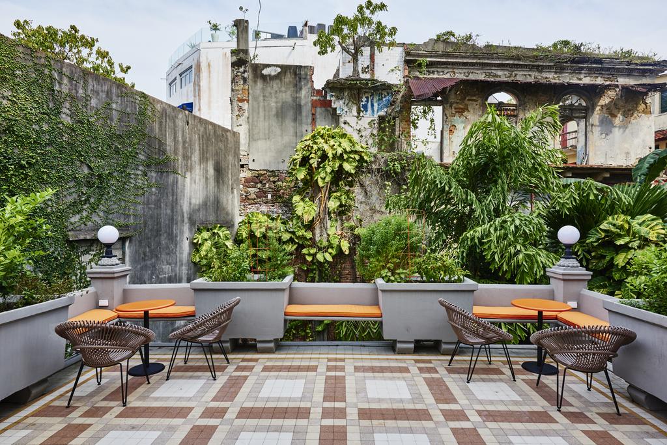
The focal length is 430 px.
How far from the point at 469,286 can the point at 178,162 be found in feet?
18.9

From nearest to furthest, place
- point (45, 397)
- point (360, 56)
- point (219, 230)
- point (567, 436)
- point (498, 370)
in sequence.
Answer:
point (567, 436) → point (45, 397) → point (498, 370) → point (219, 230) → point (360, 56)

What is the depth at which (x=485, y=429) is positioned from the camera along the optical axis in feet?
11.0

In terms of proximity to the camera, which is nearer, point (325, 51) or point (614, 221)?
point (614, 221)

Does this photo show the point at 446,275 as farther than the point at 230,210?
No

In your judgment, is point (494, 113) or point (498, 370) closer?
point (498, 370)

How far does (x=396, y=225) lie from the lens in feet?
20.3

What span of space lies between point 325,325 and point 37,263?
15.8 feet

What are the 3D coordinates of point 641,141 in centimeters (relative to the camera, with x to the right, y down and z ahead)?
(947, -251, 1311)

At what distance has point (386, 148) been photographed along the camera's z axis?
32.5ft

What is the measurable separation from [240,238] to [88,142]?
390 centimetres

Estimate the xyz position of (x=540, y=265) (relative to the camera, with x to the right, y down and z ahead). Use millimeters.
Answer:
(3042, 632, 6266)

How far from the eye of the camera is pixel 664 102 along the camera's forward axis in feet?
54.0

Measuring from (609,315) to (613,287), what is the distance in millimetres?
2377

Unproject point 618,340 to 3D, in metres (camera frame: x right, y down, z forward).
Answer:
(2.38, 0.98, 3.56)

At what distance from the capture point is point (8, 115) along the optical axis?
514cm

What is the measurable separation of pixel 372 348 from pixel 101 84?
5.62 metres

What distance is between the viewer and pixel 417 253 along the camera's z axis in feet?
20.1

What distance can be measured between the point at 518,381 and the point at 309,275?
5.38 metres

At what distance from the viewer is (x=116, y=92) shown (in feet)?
22.3

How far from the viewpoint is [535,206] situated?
709 centimetres

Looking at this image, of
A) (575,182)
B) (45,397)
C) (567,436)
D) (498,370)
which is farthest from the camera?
(575,182)

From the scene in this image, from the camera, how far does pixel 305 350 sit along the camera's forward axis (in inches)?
208
